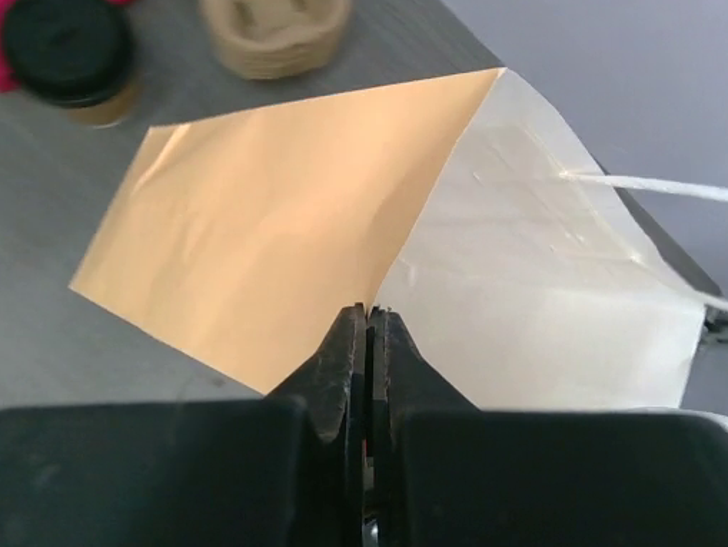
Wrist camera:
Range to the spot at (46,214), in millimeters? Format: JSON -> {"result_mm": 460}
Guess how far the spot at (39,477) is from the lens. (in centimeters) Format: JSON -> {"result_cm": 3.3}
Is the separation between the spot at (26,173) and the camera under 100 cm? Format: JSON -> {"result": true}
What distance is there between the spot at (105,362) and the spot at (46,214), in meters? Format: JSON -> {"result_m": 0.130}
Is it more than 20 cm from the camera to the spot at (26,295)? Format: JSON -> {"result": true}
